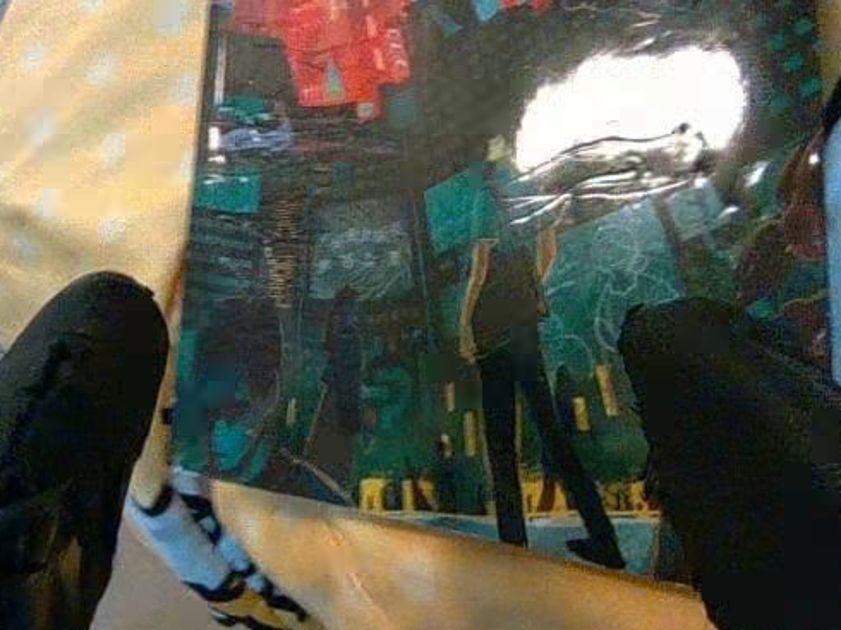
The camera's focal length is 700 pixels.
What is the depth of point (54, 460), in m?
0.066
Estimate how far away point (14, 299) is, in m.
0.218
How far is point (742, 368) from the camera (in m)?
0.075
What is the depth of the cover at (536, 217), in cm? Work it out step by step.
Physical size ≈ 13.6 cm
Opposite edges: (193, 217), (821, 217)
Size in the image = 821 - 193 = 628 px
Distance from the camera = focal length · physical size / size in the image = 700 · 13.6 / 628 = 15.2 cm
